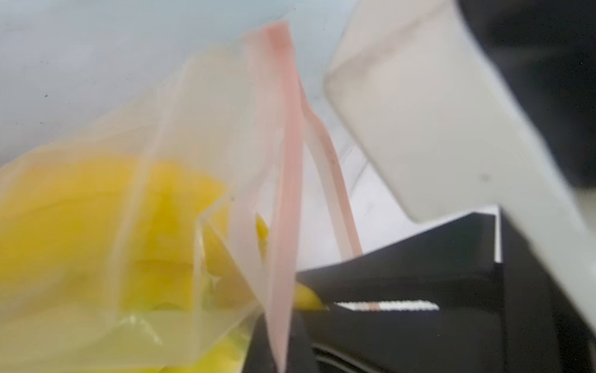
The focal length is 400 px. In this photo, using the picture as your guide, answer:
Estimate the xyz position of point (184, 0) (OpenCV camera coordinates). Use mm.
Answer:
(-73, -111, 236)

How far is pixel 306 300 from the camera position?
0.13 meters

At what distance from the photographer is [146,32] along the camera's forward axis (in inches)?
8.65

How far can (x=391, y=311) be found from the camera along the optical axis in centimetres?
11.3

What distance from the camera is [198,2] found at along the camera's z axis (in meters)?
0.24

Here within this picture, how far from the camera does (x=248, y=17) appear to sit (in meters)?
0.26

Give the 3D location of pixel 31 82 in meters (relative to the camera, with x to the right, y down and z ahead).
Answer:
(-0.130, -0.048, 0.184)

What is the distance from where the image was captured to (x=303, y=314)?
0.12 meters

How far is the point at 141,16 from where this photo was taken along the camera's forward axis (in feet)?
0.72

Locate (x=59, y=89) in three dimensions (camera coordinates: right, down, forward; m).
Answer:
(-0.120, -0.046, 0.191)

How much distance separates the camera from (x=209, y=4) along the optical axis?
9.71 inches

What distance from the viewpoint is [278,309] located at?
0.10m
